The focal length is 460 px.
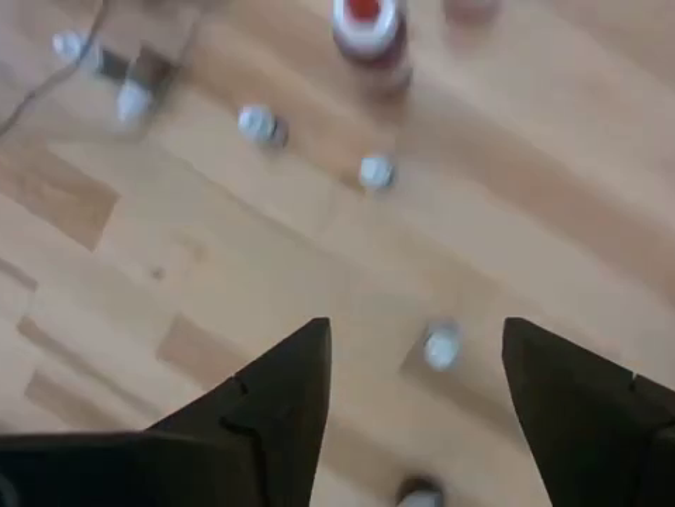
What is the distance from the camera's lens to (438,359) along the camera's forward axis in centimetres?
26.9

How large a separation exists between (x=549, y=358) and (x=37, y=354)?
390 mm

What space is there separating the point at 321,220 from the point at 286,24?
12.7 cm

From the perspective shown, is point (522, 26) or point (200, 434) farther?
point (522, 26)

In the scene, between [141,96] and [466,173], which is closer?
[466,173]

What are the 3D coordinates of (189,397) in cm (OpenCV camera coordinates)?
(-10.8, 10.6, 34.2)

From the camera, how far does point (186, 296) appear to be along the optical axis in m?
0.331

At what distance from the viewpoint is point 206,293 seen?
12.89 inches

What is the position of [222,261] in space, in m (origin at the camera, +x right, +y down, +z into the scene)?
(-0.079, 0.005, 0.322)

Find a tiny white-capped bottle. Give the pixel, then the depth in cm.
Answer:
(442,345), 27.2 cm

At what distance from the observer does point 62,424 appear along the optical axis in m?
0.364

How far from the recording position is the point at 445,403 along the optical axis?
308 mm

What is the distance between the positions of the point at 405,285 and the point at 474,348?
0.063 meters

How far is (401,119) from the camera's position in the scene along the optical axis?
289 millimetres

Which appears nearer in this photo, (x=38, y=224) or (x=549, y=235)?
(x=549, y=235)

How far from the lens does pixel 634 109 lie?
0.263 meters

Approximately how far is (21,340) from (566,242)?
1.309 feet

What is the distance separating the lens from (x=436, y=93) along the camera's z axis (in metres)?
0.283
